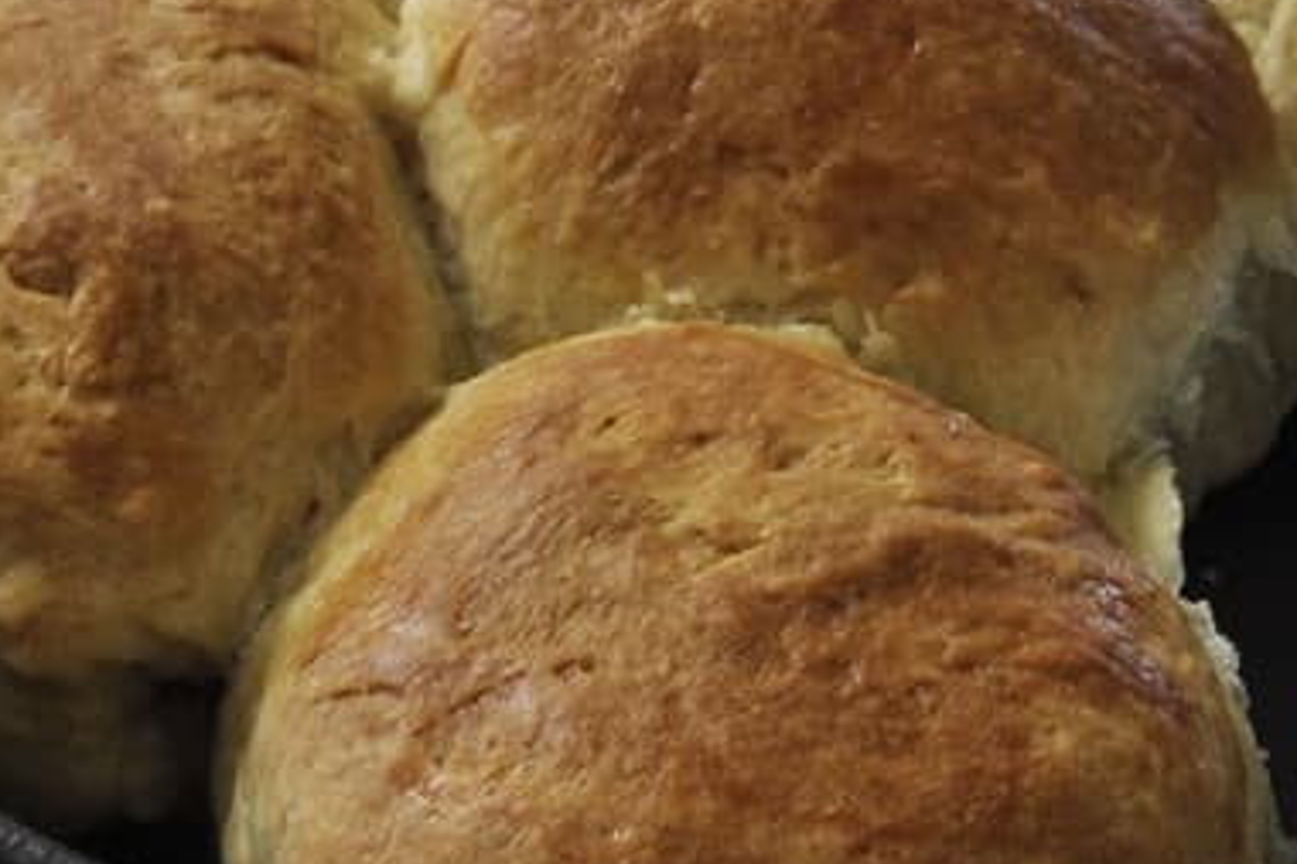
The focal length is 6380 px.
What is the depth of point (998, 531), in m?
0.544
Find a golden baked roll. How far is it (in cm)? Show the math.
Location: (725, 705)
Edges: (237, 681), (1240, 722)
Apparent size = √((1240 - 237)² + (722 - 681)²) = 1004 px
Real size ≈ 8.4 cm
Depth = focal length · real size / apparent size = 6380 · 8.4 / 1004 = 53.4 cm
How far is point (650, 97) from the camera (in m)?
0.576
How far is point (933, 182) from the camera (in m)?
0.572
